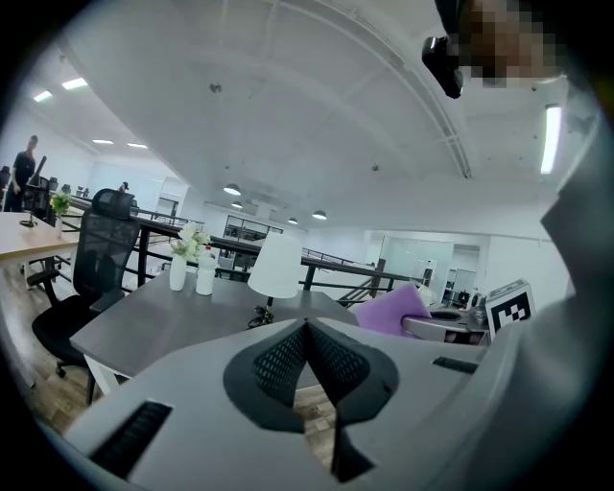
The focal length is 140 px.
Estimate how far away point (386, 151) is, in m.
2.59
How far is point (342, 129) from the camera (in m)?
2.38
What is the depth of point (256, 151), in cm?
337.2
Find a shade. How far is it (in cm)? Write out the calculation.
Pixel: (275, 273)
Edge pixels: (269, 295), (289, 236)
Size in the image = sqrt((289 - 269)**2 + (295 - 236)**2) = 62 px
Actual size ~ 17.4 cm
Distance = focal length * actual size / size in the image = 140 * 17.4 / 62 = 39.3 cm
